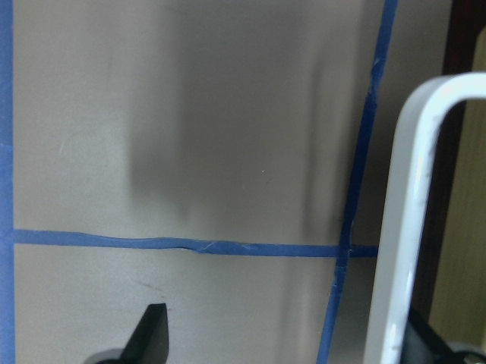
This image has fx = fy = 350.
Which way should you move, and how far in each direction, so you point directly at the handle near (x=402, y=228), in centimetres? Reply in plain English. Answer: Move 5.6 cm to the right and 3.9 cm up.
